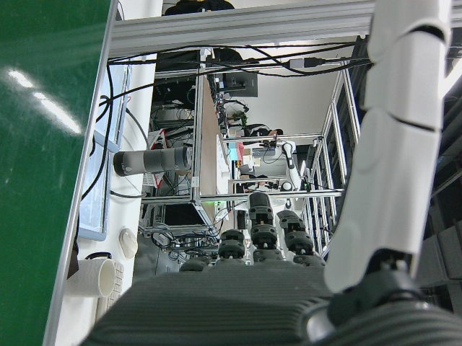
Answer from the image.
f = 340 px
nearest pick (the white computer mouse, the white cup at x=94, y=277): white cup
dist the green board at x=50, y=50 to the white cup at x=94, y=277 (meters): 0.57
